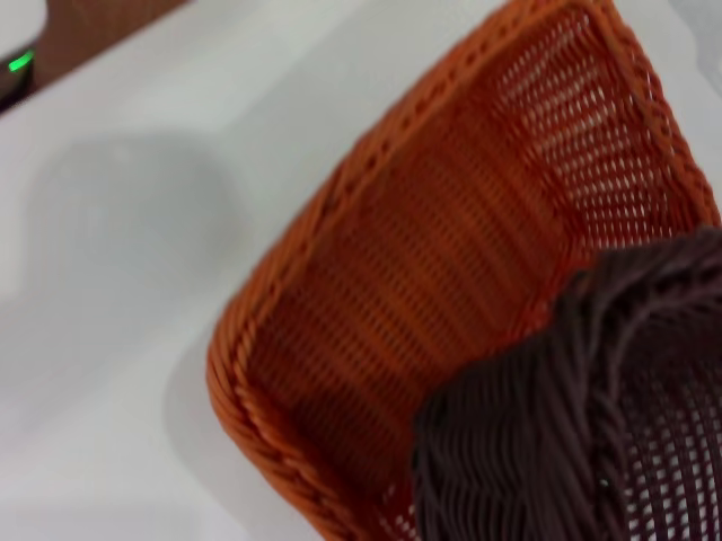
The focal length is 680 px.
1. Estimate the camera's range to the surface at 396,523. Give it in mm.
365 millimeters
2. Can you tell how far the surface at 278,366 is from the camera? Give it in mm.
347 millimeters
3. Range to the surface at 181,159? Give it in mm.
331 millimeters
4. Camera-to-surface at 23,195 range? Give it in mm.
294 millimeters
